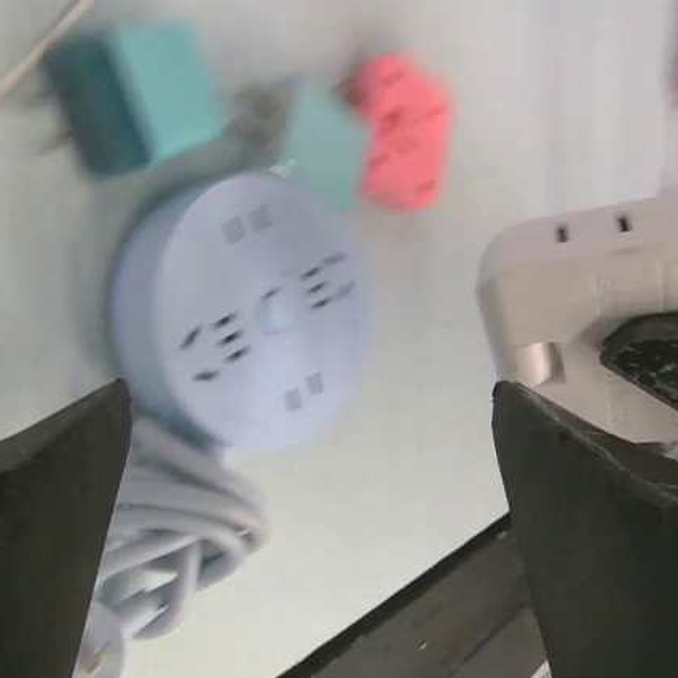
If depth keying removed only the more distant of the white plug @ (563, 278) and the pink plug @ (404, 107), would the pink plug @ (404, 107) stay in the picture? no
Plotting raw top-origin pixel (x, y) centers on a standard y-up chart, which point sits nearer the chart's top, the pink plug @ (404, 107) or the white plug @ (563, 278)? the white plug
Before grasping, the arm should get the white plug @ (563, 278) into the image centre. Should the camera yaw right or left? right
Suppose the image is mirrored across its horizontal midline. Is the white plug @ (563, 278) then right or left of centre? right
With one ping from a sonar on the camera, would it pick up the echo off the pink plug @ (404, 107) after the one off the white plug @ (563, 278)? yes
